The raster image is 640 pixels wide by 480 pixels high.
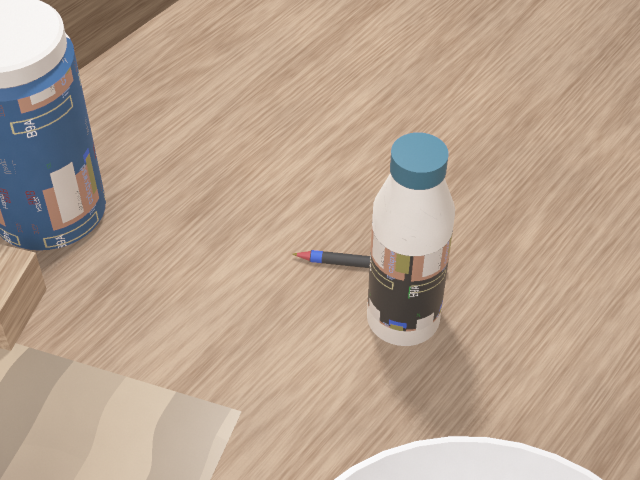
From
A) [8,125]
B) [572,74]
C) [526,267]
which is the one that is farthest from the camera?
[572,74]

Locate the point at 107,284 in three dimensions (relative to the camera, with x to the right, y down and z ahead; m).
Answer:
(-0.135, 0.028, 0.690)

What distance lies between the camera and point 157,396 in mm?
635

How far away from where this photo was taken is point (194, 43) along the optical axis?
2.785 feet

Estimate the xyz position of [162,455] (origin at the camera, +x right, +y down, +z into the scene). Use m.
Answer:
(-0.088, 0.121, 0.610)

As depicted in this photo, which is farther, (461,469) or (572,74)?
(572,74)

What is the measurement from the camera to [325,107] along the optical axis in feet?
2.626

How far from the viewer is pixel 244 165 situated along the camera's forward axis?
0.761 meters

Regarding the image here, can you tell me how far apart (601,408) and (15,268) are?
13.99 inches

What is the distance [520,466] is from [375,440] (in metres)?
0.105

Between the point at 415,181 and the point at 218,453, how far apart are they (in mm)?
190

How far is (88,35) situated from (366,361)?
1.793 metres

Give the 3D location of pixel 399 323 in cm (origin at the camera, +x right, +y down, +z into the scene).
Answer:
(4.7, 4.9, 64.3)

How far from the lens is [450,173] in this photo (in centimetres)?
75.6

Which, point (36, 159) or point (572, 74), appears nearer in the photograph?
point (36, 159)

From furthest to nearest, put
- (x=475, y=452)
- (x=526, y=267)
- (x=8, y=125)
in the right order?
(x=526, y=267)
(x=8, y=125)
(x=475, y=452)

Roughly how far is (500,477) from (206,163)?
32.6cm

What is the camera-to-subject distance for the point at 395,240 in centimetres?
59.1

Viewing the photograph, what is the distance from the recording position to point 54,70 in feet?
2.024

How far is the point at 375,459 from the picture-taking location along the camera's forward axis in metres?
0.525

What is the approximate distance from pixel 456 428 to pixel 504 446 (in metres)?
0.093

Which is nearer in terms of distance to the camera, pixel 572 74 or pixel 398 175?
pixel 398 175

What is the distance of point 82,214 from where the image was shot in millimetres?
695
